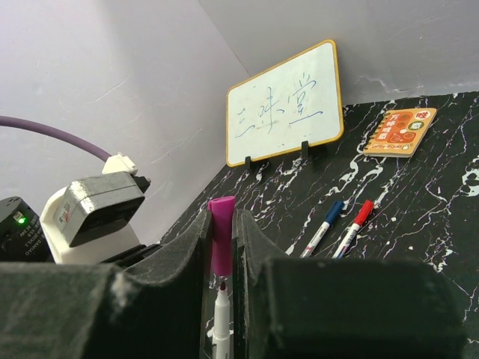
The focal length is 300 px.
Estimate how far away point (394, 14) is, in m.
0.468
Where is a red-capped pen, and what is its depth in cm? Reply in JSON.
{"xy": [368, 206], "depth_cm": 40.0}
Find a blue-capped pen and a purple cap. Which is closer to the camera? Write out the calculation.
Blue-capped pen: at (338, 206), depth ≈ 43.6 cm
Purple cap: at (221, 207), depth ≈ 14.2 cm
Compare the depths: 14.2 < 43.6
Answer: purple cap
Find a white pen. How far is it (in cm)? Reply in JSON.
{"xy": [221, 303], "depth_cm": 15.6}
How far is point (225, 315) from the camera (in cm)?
15.8
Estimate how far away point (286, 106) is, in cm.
62.2
